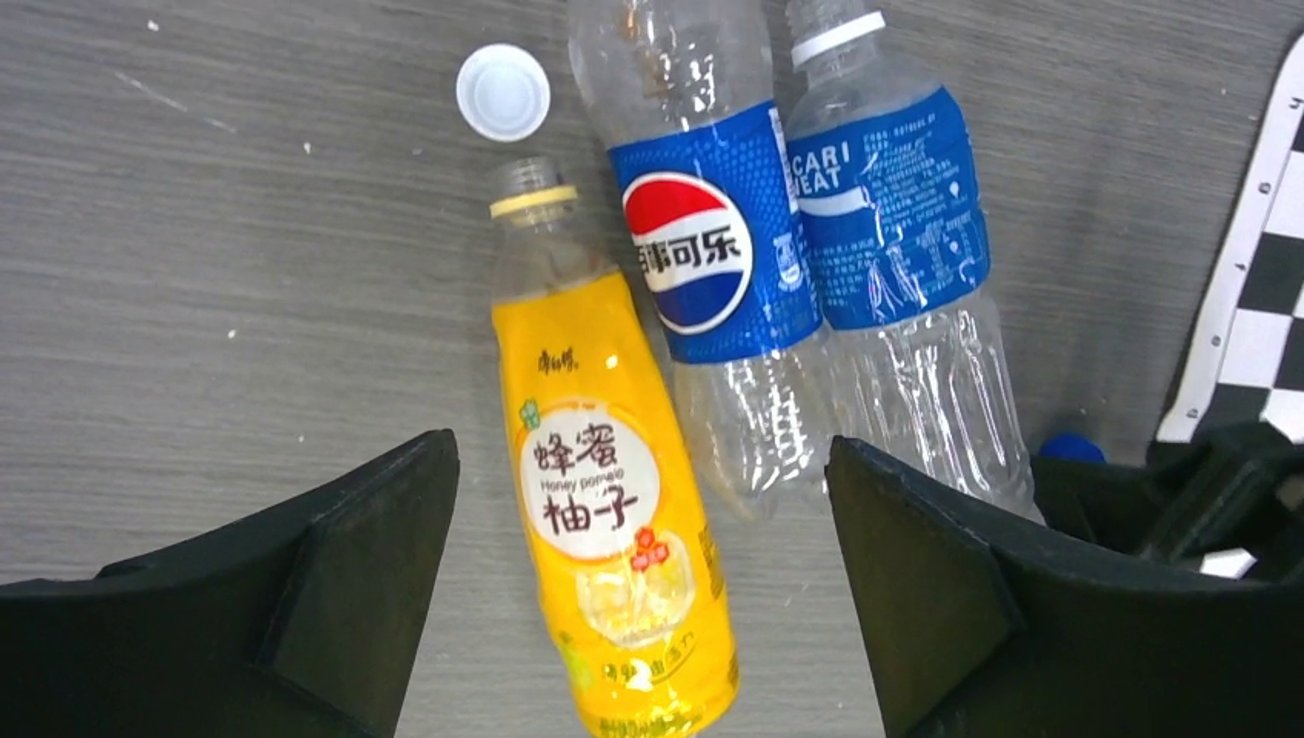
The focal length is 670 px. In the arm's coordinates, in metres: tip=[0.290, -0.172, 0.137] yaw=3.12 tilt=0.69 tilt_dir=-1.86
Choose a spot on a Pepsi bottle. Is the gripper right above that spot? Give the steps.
Pepsi bottle: pixel (672, 65)
Going straight down, the gripper lands at: (593, 380)
Gap right in the picture ≈ 0.024 m
Gap up in the picture ≈ 0.098 m
Picture right, in the arm's axes = (cos(yaw), sin(yaw)) = (cos(3.12), sin(3.12)) = (-1.000, 0.022)
Picture up, in the arm's axes = (-sin(yaw), cos(yaw)) = (-0.022, -1.000)
Move = gap right · picture right + gap up · picture up = 0.024 · (-1.000, 0.022) + 0.098 · (-0.022, -1.000) = (-0.026, -0.097) m
Goal = tip + move = (0.290, -0.172) + (-0.026, -0.097) = (0.264, -0.269) m
Length of the move = √((-0.026)² + (-0.097)²) = 0.100 m
Lined up (within 0.02 m)? 0.100 ≥ 0.02, so no
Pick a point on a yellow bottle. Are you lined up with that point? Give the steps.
Yellow bottle: pixel (612, 515)
Going straight down, the gripper lands at: (593, 380)
Gap right in the picture ≈ 0.004 m
Gap up in the picture ≈ -0.045 m
Picture right, in the arm's axes = (cos(yaw), sin(yaw)) = (cos(3.12), sin(3.12)) = (-1.000, 0.022)
Picture up, in the arm's axes = (-sin(yaw), cos(yaw)) = (-0.022, -1.000)
Move = gap right · picture right + gap up · picture up = 0.004 · (-1.000, 0.022) + (-0.045) · (-0.022, -1.000) = (-0.003, 0.045) m
Goal = tip + move = (0.290, -0.172) + (-0.003, 0.045) = (0.287, -0.127) m
Length of the move = √((-0.003)² + 0.045²) = 0.045 m
Lined up (within 0.02 m)? 0.045 ≥ 0.02, so no
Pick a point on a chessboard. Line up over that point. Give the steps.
Chessboard: pixel (1243, 372)
Going straight down, the gripper lands at: (593, 380)
Gap right in the picture ≈ 0.334 m
Gap up in the picture ≈ -0.021 m
Picture right, in the arm's axes = (cos(yaw), sin(yaw)) = (cos(3.12), sin(3.12)) = (-1.000, 0.022)
Picture up, in the arm's axes = (-sin(yaw), cos(yaw)) = (-0.022, -1.000)
Move = gap right · picture right + gap up · picture up = 0.334 · (-1.000, 0.022) + (-0.021) · (-0.022, -1.000) = (-0.334, 0.028) m
Goal = tip + move = (0.290, -0.172) + (-0.334, 0.028) = (-0.044, -0.144) m
Length of the move = √((-0.334)² + 0.028²) = 0.335 m
Already lined up (within 0.02 m)? 0.335 ≥ 0.02, so no
